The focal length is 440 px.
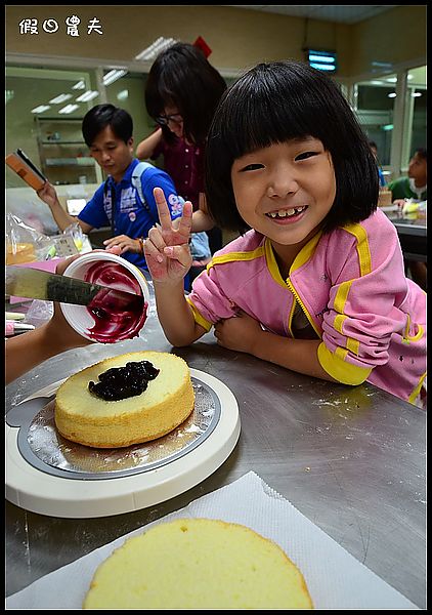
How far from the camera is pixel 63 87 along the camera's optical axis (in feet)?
14.6

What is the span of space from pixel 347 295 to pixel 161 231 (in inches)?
16.3

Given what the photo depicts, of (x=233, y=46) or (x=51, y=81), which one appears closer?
(x=51, y=81)

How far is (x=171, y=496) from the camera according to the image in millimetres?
553

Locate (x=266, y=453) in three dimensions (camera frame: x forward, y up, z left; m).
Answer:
(0.64, -0.21, -0.07)

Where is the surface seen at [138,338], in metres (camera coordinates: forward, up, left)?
(1.11, -0.08, 0.19)

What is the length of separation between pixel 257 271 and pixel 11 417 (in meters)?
0.59

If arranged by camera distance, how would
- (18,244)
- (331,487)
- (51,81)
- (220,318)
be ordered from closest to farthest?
(331,487), (220,318), (18,244), (51,81)

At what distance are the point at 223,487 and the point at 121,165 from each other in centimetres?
192

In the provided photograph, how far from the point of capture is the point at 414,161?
4465 millimetres

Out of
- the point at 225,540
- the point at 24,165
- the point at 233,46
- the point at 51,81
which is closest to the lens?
the point at 225,540

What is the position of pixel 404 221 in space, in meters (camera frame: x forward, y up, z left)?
(3.01, 0.59, -1.29)

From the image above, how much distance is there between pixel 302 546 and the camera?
48 centimetres

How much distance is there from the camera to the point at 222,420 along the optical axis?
67 cm

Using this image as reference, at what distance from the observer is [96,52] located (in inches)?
177

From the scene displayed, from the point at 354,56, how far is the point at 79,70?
4.09m

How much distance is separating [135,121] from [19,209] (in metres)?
2.42

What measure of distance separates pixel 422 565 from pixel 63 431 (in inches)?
19.1

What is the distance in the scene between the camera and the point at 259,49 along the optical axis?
562 centimetres

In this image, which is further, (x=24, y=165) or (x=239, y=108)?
(x=24, y=165)

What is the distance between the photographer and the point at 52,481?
0.55m

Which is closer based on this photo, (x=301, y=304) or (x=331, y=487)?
(x=331, y=487)

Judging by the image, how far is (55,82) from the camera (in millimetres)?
4426
